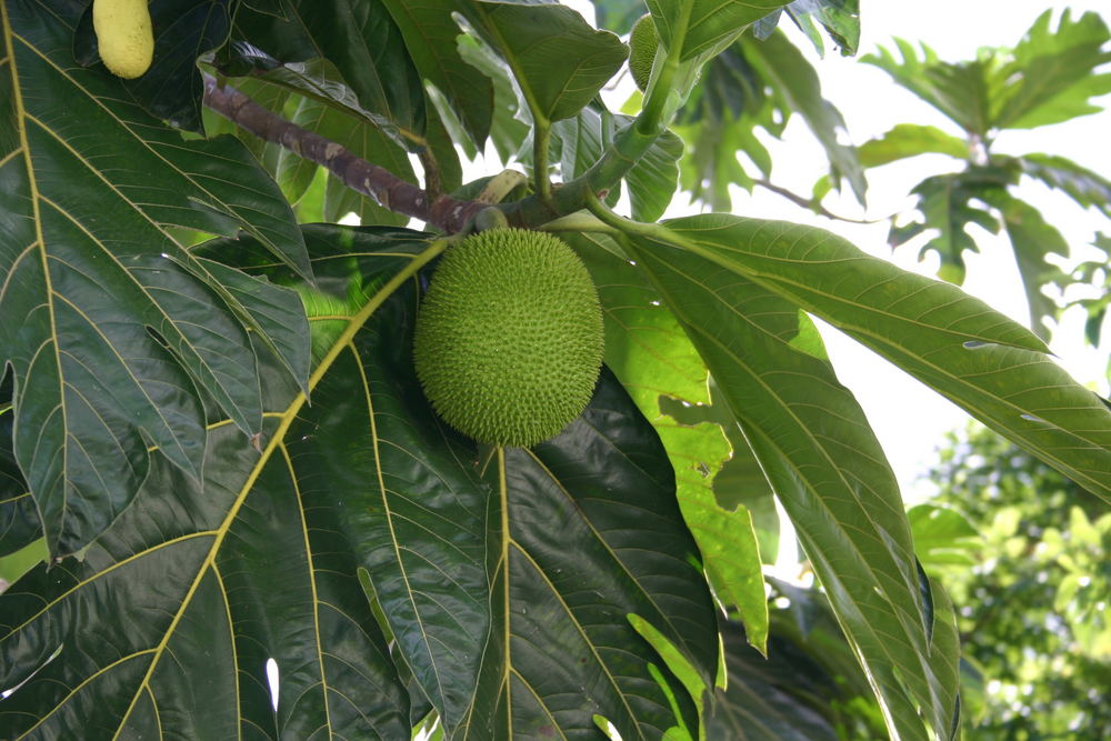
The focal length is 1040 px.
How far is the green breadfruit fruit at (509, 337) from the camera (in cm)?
92.1
